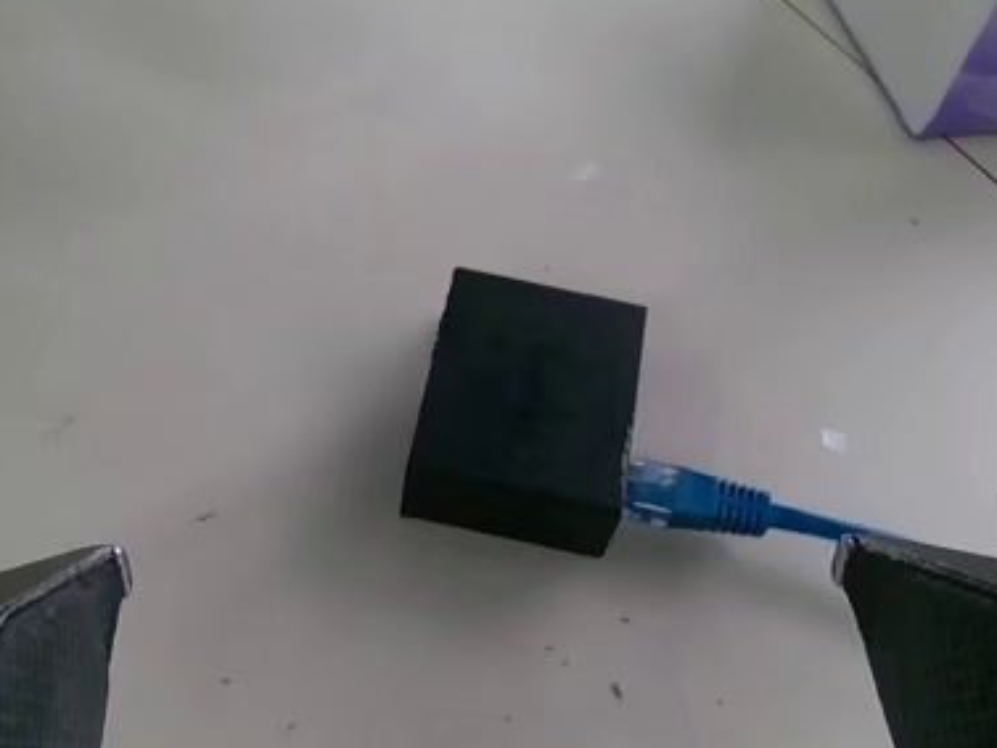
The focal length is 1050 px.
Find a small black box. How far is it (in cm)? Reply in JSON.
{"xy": [527, 418], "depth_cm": 21.1}
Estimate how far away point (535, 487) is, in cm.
20.4
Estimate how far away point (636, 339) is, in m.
0.222
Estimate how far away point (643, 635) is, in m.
0.207
